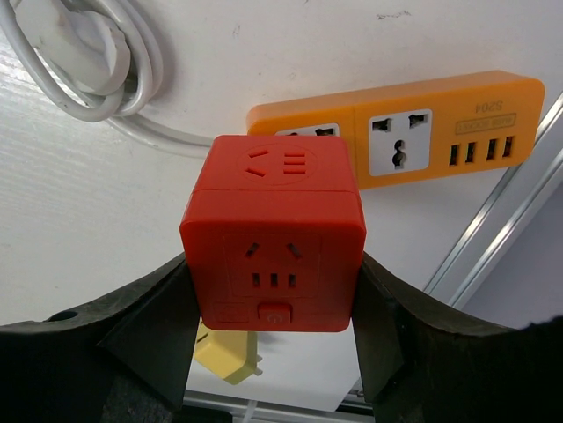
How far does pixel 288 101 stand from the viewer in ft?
0.648

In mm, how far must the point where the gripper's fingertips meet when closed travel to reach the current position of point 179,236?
113

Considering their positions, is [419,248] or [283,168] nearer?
[283,168]

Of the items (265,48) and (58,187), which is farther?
(58,187)

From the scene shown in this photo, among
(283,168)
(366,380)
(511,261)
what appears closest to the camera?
(366,380)

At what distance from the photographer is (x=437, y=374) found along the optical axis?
5.7cm

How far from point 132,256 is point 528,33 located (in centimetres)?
28.3

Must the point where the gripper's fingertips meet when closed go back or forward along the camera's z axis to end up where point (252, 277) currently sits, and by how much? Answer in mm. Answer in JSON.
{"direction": "back", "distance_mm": 30}

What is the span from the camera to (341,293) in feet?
0.403

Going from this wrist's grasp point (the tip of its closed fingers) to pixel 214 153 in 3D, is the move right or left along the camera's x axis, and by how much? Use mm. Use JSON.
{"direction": "left", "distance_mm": 25}

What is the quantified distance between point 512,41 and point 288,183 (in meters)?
0.171

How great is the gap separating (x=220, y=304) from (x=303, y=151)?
2.67 inches

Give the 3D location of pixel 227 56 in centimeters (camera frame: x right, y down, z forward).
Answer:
(-3.3, -8.2, 18.6)

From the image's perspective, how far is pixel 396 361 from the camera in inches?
3.04

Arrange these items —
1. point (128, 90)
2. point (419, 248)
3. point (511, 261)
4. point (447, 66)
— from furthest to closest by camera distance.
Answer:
point (511, 261), point (419, 248), point (447, 66), point (128, 90)

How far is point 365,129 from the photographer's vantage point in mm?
179

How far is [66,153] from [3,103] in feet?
0.125

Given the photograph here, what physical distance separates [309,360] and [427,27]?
275 mm

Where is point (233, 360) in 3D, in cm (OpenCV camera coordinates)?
(-3.9, 10.7, 24.3)

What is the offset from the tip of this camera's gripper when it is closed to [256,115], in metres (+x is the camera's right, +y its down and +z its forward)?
(-0.012, -0.068, 0.033)

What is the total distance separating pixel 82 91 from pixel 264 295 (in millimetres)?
128

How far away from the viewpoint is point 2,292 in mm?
248

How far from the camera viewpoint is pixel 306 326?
13.3 cm

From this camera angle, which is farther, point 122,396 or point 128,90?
point 128,90

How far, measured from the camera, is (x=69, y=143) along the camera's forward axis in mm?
200

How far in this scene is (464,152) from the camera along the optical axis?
0.190 meters

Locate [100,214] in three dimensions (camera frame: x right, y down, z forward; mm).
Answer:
(-123, 3, 224)
